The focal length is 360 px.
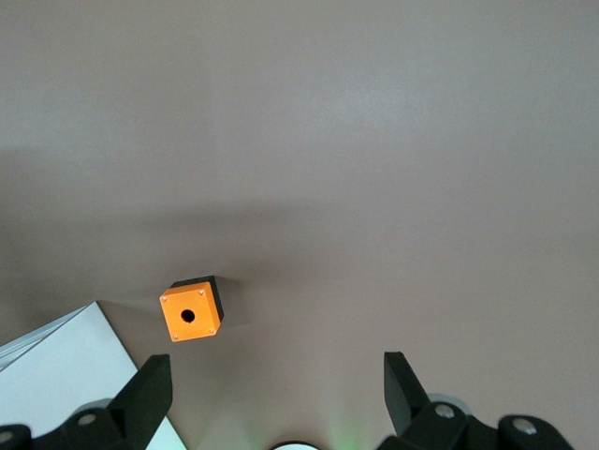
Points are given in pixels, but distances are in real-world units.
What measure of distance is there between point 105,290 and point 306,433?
0.446 metres

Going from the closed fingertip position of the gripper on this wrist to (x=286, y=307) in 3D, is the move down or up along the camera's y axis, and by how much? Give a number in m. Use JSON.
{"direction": "down", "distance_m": 0.077}

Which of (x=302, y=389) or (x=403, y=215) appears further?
(x=302, y=389)

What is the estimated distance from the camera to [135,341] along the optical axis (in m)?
0.634

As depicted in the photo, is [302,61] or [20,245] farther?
[20,245]

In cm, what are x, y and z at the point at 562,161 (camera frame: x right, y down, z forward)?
(41.0, -10.1, 56.2)

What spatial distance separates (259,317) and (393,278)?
0.776 feet

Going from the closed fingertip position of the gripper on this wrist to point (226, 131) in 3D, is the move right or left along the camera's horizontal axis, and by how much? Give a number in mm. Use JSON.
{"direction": "left", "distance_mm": 104}

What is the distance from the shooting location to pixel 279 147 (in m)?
0.562

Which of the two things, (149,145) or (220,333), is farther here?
(220,333)

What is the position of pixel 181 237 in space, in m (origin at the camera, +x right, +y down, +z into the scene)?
(-0.198, 0.018, 0.594)

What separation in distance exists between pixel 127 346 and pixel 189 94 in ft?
1.454

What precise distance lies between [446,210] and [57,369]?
612 millimetres

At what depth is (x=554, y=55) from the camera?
53.0cm

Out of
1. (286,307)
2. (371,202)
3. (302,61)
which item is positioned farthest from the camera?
(286,307)

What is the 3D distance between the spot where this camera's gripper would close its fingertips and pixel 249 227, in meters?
0.436

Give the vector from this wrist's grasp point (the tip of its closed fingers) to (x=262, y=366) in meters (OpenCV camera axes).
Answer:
(-0.059, 0.188, 0.479)

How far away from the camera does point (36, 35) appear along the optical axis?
531mm

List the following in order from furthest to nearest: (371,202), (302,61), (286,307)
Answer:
(286,307), (371,202), (302,61)

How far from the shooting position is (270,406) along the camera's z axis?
0.661 m

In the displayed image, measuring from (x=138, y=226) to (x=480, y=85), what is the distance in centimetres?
57.9

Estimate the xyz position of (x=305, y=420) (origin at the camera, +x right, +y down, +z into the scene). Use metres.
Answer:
(0.007, 0.358, 0.666)

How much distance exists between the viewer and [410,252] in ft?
1.956

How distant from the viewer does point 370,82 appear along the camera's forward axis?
54.1cm

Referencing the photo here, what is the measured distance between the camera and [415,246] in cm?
59.4

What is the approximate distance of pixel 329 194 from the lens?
22.71 inches

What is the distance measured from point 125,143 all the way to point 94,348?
1.064 ft
